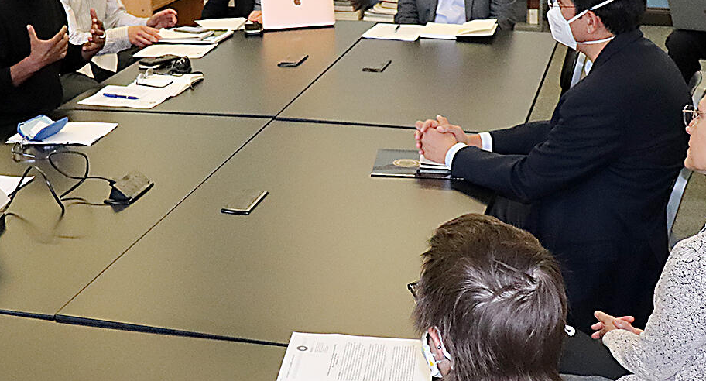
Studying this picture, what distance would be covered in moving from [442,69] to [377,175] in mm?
1428

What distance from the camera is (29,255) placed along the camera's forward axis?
2.81m

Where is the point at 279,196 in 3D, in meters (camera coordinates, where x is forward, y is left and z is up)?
(3.25, 0.20, -0.02)

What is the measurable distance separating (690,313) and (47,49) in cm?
281

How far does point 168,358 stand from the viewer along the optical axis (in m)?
2.29

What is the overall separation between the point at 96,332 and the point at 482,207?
1187mm

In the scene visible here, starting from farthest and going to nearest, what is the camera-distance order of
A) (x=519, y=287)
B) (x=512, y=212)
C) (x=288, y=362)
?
(x=512, y=212) > (x=288, y=362) > (x=519, y=287)

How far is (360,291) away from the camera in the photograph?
2613 mm

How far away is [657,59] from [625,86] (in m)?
0.15

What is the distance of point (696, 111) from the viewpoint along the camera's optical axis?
267cm

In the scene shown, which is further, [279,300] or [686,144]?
[686,144]

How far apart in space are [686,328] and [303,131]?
5.94ft

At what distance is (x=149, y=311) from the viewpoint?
2.50 metres

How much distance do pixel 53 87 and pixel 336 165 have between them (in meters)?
1.54

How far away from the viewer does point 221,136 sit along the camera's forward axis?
380 centimetres

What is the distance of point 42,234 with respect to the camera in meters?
2.95

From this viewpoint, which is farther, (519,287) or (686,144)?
(686,144)

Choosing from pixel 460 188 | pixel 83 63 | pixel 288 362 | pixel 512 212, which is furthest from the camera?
pixel 83 63

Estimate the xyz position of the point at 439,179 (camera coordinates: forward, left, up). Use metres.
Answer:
(3.43, -0.24, 0.03)

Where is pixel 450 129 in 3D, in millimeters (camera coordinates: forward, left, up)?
(3549, -279, 174)

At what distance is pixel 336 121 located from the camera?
157 inches

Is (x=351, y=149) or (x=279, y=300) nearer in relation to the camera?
(x=279, y=300)

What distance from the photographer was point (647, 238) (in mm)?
3502
